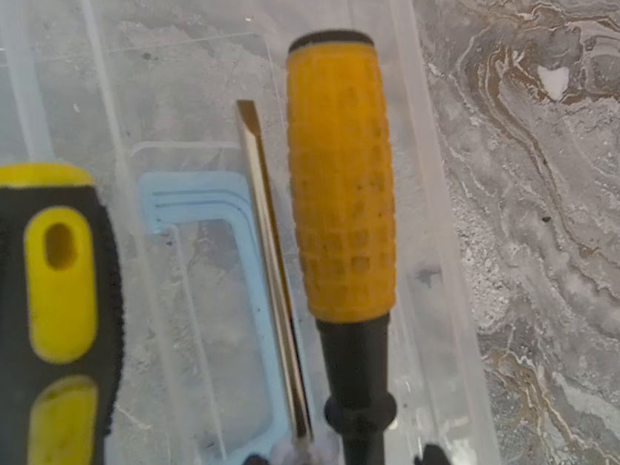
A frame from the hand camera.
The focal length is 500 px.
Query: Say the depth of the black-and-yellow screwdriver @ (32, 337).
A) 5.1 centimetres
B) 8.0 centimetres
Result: B
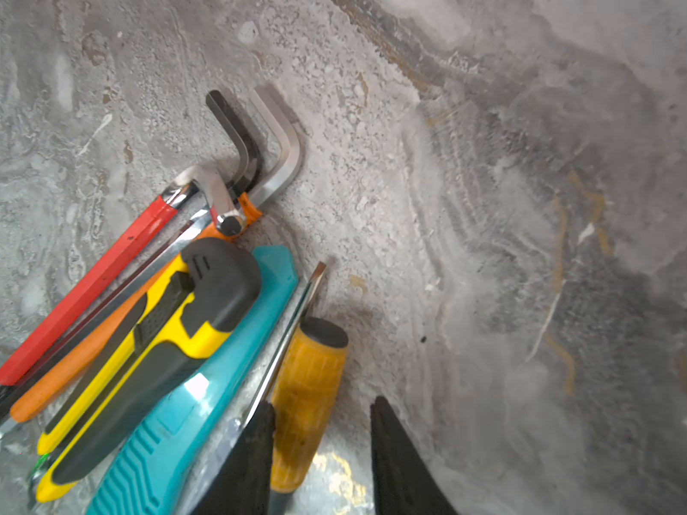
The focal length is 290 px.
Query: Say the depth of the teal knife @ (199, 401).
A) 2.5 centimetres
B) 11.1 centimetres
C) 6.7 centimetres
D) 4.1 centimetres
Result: B
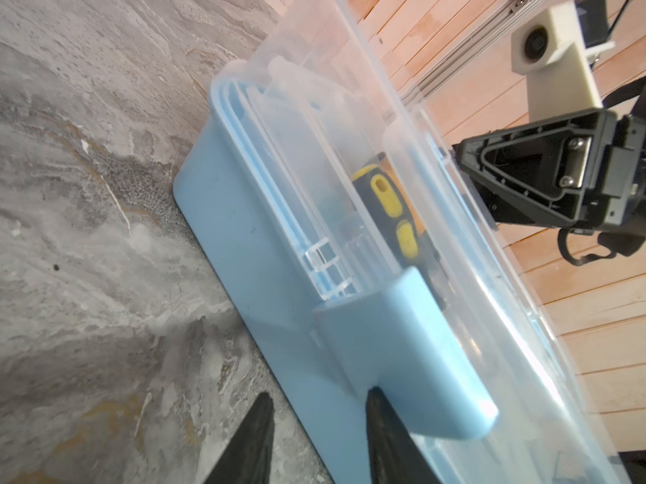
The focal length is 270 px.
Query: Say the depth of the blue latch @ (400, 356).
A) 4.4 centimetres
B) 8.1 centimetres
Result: B
